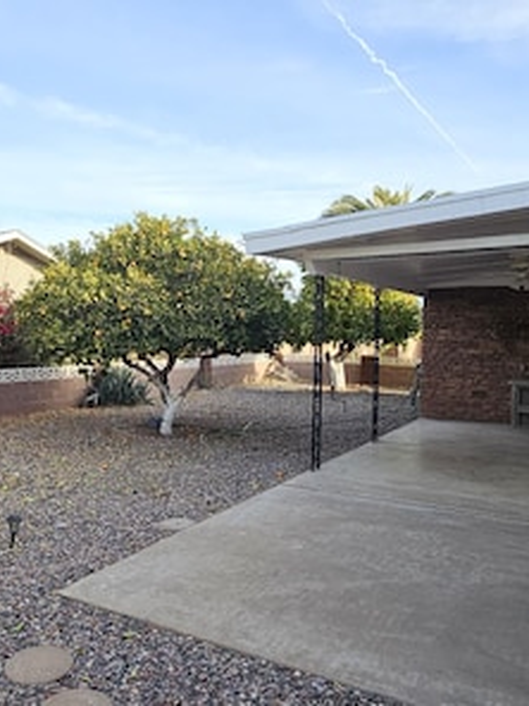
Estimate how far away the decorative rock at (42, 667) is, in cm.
309.8
